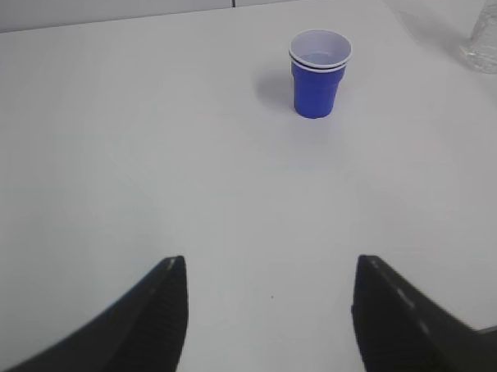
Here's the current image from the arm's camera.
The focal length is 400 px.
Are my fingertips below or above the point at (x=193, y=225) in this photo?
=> below
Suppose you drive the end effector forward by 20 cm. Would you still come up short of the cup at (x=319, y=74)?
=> yes
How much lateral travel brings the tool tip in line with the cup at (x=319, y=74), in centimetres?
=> 5.7 to the right
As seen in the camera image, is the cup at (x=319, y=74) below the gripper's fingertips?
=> no
